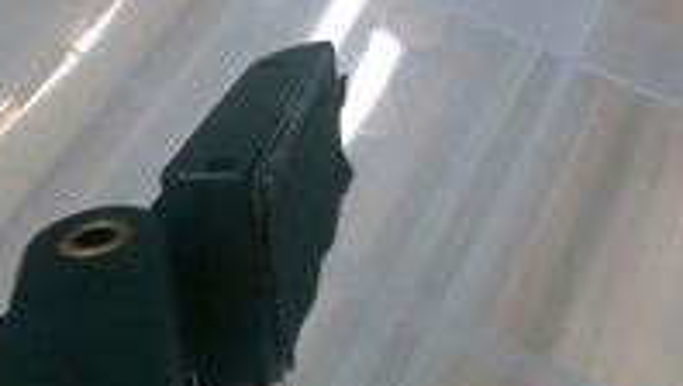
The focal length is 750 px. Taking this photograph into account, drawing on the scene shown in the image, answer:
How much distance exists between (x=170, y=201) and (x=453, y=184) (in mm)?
243

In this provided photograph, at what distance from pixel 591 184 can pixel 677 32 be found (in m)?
0.09

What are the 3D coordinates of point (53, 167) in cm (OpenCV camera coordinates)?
(-11.7, -1.2, 34.1)

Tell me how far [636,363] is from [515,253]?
2.47 inches

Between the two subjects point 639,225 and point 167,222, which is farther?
point 639,225

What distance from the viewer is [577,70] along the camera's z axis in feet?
1.08

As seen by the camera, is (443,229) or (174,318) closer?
(174,318)

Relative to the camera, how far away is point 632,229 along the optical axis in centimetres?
29.8

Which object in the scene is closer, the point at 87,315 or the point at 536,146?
the point at 87,315

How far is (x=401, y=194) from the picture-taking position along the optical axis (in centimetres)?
31.7

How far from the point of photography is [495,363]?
0.943 ft

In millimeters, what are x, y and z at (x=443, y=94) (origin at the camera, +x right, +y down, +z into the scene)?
(46, -44, 332)

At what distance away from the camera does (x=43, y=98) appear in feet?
1.16

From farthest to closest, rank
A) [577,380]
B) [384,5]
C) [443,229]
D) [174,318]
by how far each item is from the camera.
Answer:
[384,5] > [443,229] > [577,380] > [174,318]

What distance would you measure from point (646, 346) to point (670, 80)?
0.400 ft

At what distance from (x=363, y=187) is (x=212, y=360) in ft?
0.77

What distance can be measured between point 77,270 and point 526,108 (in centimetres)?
27.6

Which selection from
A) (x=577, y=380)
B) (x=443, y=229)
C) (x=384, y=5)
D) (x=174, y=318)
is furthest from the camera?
(x=384, y=5)

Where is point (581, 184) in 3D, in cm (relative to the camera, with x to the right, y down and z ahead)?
(10.2, -0.3, 30.8)

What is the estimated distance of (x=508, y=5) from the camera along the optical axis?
34.5 centimetres

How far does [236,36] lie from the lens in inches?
14.00

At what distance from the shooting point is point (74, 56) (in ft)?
1.18

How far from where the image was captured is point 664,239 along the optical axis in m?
0.29
